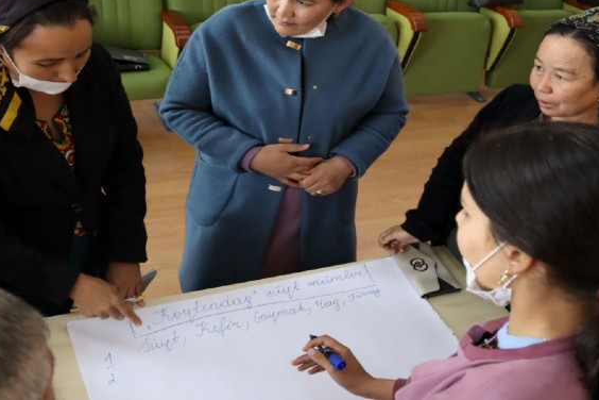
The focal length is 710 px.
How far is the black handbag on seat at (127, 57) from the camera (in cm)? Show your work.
Opposite edges: (105, 46), (150, 68)
Physical size ≈ 26.2 cm
Size in pixels = sqrt((150 - 105)^2 + (68 - 46)^2) = 50 px
Depth = focal length * physical size / size in pixels = 710 * 26.2 / 50 = 372.0 cm
